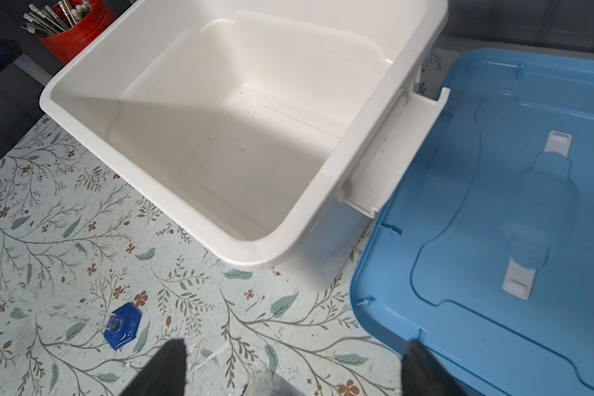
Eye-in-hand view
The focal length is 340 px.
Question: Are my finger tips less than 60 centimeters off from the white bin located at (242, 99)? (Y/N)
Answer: Y

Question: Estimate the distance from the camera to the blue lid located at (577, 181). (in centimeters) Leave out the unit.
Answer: 30.7

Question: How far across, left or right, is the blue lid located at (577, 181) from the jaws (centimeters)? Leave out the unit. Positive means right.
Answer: 26.2

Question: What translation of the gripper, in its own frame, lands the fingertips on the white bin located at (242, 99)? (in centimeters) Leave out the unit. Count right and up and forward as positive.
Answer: [-7.0, -5.9, 43.0]

